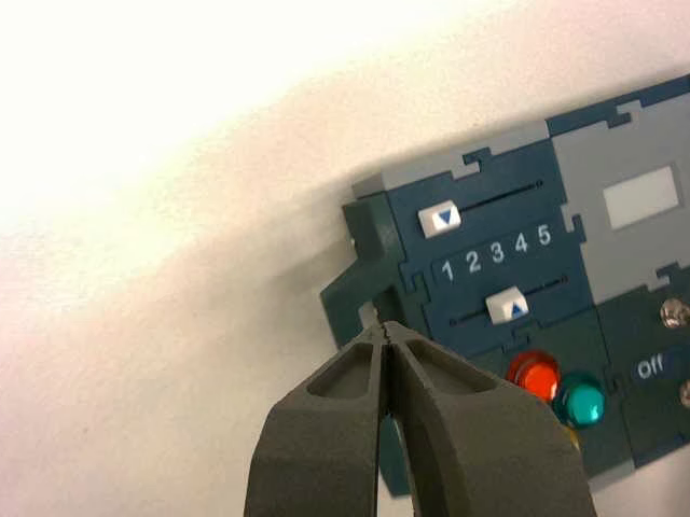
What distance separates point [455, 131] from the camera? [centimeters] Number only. 33.6
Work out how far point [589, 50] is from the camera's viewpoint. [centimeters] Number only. 35.3
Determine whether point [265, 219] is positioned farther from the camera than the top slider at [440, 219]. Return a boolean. true
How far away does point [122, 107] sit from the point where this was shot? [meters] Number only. 0.295
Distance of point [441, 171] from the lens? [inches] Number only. 9.6
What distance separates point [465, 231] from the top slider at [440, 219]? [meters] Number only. 0.024
